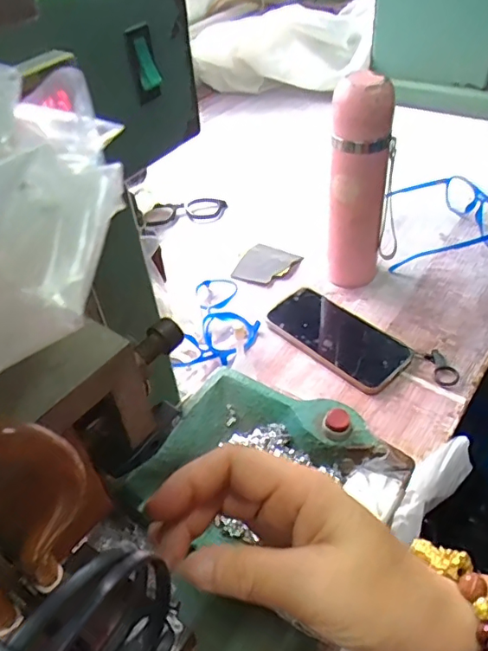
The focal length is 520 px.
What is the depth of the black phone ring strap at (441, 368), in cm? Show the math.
Opposite edges: (425, 354), (454, 385)
Physical span across the view ≈ 4.5 cm
Apparent span = sqrt((454 - 425)^2 + (385 - 354)^2) = 42 px
Distance from the camera = focal length * physical span / apparent span = 520 * 4.5 / 42 = 55.7 cm
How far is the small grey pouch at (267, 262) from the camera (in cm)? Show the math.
Opposite edges: (231, 277), (302, 257)
Physical span across the view ≈ 9.8 cm
Apparent span = sqrt((302 - 231)^2 + (277 - 257)^2) = 74 px
Distance from the camera = focal length * physical span / apparent span = 520 * 9.8 / 74 = 68.9 cm
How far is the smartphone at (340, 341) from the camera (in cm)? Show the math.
Opposite edges: (279, 302), (397, 375)
Physical span across the view ≈ 15.6 cm
Apparent span = sqrt((397 - 279)^2 + (375 - 302)^2) = 139 px
Distance from the camera = focal length * physical span / apparent span = 520 * 15.6 / 139 = 58.4 cm
